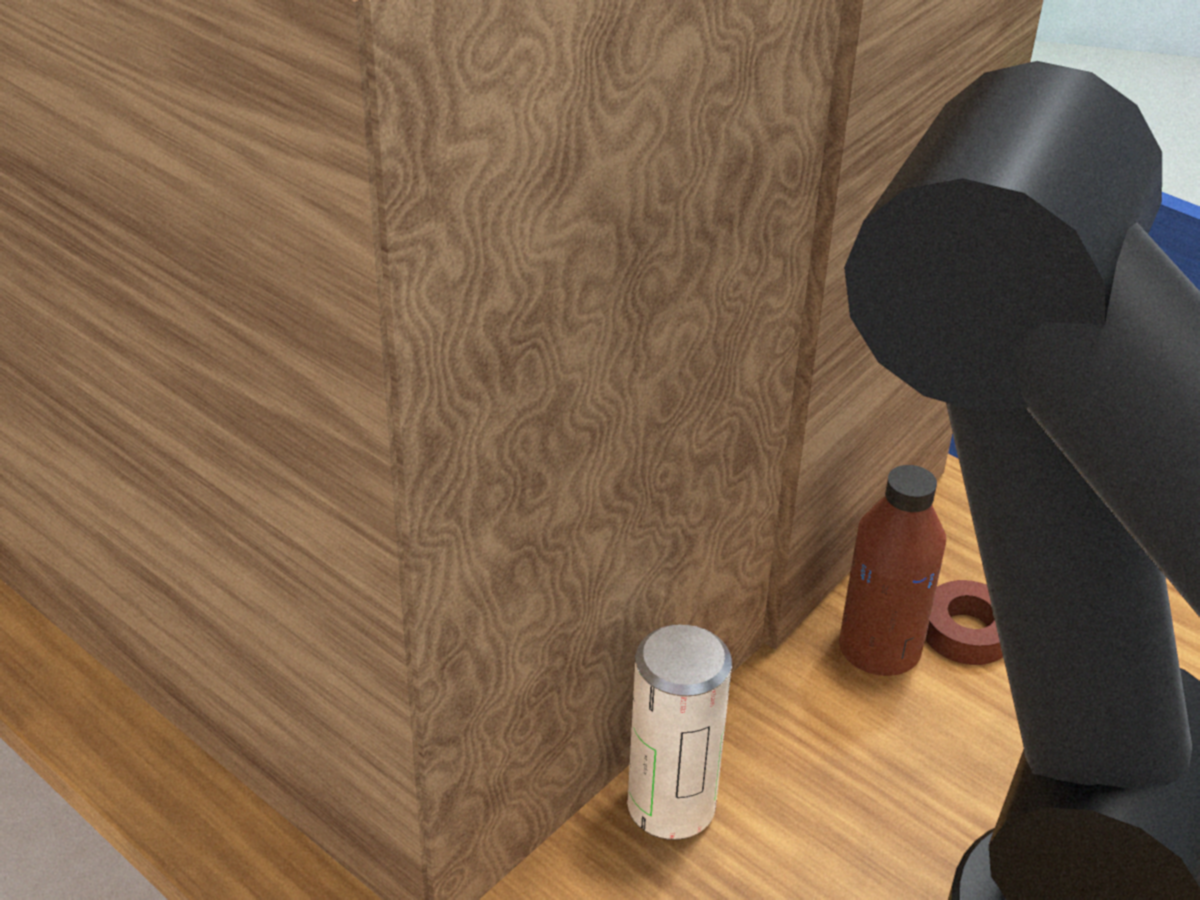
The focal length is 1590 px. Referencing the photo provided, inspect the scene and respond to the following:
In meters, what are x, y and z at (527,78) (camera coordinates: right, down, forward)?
(-0.028, -0.145, 0.620)

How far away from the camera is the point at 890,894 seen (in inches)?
36.04

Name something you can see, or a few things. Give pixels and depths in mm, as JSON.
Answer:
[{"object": "can", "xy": [677, 730], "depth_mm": 875}]

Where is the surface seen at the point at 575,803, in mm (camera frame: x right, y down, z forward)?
(-15, 211, 949)

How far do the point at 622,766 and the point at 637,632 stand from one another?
0.368 ft

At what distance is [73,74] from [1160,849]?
60.3 centimetres

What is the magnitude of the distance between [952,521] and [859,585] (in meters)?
0.18

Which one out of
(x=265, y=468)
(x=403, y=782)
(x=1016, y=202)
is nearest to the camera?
(x=1016, y=202)

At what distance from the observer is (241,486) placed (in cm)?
77.4

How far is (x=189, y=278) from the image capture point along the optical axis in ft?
2.33

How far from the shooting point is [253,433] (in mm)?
739

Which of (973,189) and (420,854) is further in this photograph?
(420,854)

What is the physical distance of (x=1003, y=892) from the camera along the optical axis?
0.80 meters

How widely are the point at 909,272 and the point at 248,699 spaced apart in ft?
1.55

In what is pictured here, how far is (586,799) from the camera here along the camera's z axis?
37.72 inches

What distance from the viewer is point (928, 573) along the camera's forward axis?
39.13 inches

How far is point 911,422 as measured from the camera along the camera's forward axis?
1.09 m

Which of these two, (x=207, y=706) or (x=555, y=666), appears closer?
(x=555, y=666)
